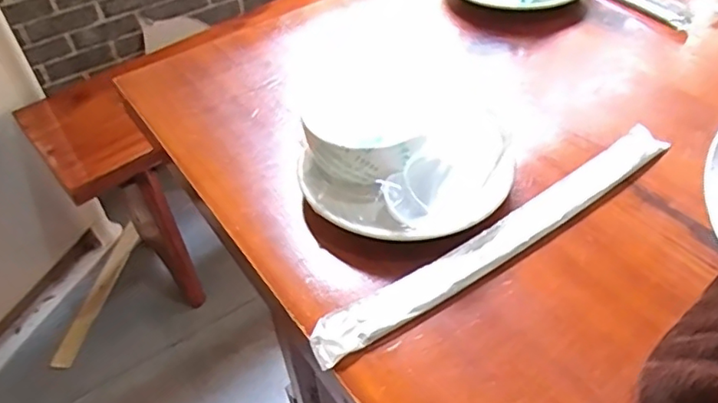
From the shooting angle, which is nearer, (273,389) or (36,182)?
(273,389)

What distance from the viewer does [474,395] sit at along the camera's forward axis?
1.045ft

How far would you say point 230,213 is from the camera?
43.6 cm

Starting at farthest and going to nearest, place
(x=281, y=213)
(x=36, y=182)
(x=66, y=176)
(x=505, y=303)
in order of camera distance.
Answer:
(x=36, y=182), (x=66, y=176), (x=281, y=213), (x=505, y=303)

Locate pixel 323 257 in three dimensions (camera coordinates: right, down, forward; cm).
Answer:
(-2.4, 3.7, 39.4)

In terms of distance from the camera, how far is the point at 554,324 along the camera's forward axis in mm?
346

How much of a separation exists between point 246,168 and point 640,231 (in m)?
0.288

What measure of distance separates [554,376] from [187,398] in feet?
3.133

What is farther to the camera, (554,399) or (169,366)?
(169,366)

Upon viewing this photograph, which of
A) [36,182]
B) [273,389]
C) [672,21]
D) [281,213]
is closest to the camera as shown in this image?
[281,213]

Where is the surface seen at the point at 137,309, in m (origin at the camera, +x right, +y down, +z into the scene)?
(-0.474, 0.231, 1.271)

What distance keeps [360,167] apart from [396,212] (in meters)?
0.041

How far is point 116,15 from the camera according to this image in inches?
54.74

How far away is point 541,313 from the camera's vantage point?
0.351 metres

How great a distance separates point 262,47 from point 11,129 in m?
0.825

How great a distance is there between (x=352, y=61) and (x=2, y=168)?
102.0 cm

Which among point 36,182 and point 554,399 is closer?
point 554,399

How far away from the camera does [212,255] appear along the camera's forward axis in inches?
51.63

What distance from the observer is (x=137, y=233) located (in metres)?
1.375

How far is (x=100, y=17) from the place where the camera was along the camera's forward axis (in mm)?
1364

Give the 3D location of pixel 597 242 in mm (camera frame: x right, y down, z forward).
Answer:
(155, 27, 384)

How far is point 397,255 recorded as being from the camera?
1.240ft

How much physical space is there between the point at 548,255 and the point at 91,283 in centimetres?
116.8
